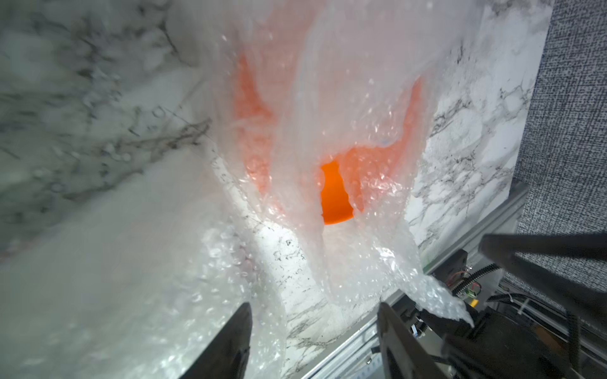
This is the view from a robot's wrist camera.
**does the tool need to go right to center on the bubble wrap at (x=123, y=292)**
no

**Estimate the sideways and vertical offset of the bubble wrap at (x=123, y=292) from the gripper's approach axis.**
left 0.119 m; down 0.026 m

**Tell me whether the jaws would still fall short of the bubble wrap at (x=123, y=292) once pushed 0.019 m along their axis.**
yes

